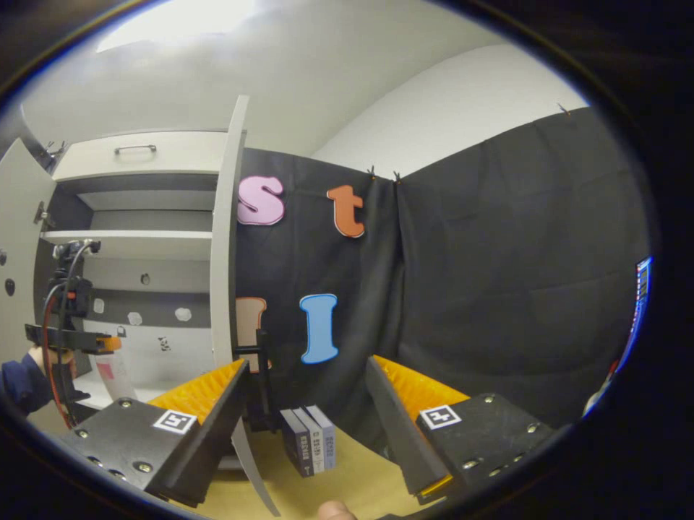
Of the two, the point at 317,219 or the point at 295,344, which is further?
the point at 317,219

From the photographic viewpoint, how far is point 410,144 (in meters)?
1.128

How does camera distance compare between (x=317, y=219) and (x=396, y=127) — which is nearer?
(x=317, y=219)

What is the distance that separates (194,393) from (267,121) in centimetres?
201.9

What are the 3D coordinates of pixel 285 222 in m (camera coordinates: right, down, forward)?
(-0.231, -0.167, 0.854)

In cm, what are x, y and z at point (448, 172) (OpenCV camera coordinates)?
(46.7, -43.5, 89.9)

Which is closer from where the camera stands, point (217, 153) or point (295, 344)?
point (217, 153)

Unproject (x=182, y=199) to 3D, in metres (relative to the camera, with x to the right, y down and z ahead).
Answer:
(-0.435, -0.194, 0.492)

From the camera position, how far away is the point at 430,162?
102.7 cm

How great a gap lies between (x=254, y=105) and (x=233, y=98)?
7.70 inches

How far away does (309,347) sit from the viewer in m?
0.820

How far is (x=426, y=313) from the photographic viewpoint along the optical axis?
0.913 m

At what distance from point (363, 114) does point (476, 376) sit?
6.438ft

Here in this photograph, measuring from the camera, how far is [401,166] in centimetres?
117.6

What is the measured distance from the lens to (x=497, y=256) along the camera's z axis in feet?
2.312

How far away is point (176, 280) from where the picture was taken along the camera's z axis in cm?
59.1

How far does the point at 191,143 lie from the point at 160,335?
0.661m

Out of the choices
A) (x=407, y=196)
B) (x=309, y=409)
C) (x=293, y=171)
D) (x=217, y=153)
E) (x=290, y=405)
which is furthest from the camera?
(x=407, y=196)

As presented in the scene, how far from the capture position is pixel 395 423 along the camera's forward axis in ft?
0.266

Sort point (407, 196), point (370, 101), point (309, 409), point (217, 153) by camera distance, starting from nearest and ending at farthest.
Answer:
point (217, 153), point (309, 409), point (407, 196), point (370, 101)

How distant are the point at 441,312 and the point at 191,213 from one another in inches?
39.24

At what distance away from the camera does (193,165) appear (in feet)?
1.235

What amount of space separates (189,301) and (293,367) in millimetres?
472
